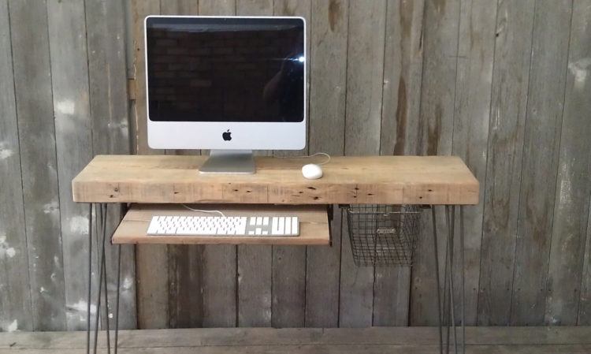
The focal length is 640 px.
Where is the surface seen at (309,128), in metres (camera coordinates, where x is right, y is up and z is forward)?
(0.05, 0.19, 2.46)

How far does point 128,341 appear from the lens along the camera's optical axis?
2.55 m

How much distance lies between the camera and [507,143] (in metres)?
2.49

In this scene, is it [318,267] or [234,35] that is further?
[318,267]

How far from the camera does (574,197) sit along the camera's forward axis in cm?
255

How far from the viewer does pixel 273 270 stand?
8.52 feet

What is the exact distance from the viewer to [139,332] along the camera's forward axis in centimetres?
261

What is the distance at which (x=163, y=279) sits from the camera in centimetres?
260

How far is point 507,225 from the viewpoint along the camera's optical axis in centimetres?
256

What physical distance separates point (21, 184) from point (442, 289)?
67.4 inches

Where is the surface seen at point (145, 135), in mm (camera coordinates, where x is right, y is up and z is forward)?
(-569, 158, 2443)

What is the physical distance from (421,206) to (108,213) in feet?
3.97

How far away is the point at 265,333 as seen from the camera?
2613mm

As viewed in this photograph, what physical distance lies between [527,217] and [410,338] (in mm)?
668

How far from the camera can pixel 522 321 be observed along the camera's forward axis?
2.68 meters

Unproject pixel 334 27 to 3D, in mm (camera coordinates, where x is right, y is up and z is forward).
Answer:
(144, 552, 2375)

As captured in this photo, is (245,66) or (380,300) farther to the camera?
(380,300)

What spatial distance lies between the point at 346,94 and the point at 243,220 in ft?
2.59

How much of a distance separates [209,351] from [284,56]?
120 cm

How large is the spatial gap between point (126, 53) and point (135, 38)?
7cm
